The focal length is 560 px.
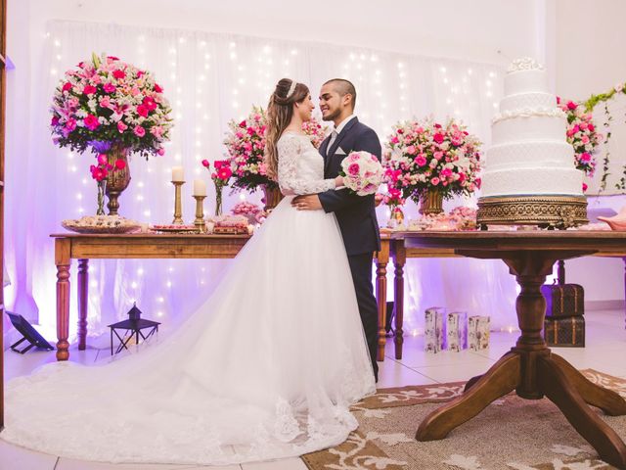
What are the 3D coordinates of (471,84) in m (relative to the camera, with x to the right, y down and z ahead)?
(1.69, -1.60, 5.97)

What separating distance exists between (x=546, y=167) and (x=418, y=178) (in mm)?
1745

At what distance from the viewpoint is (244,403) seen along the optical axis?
257 centimetres

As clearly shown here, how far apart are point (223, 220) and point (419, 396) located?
5.83ft

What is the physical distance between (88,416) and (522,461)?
187 centimetres

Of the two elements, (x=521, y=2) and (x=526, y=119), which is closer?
(x=526, y=119)

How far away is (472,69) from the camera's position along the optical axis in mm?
5996

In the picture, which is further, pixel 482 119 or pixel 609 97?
pixel 482 119

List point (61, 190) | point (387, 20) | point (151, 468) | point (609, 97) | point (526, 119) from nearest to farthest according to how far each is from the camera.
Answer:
point (151, 468), point (526, 119), point (609, 97), point (61, 190), point (387, 20)

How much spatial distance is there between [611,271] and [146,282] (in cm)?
538

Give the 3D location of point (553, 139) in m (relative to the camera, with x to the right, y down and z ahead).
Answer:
(1.23, -0.49, 2.88)

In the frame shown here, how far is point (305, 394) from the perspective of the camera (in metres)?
2.72

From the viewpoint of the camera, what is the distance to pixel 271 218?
3238 mm

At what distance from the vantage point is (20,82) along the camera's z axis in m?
4.61

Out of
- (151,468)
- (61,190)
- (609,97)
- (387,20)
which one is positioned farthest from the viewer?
(387,20)

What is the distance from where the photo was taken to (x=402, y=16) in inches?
230

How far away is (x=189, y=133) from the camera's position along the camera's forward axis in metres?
5.04

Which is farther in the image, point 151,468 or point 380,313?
point 380,313

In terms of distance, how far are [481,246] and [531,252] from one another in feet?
1.35

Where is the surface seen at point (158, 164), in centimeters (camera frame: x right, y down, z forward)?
(-136, -62, 496)

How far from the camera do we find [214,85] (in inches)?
202

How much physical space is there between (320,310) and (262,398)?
58 cm

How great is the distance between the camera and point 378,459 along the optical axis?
2.27 m
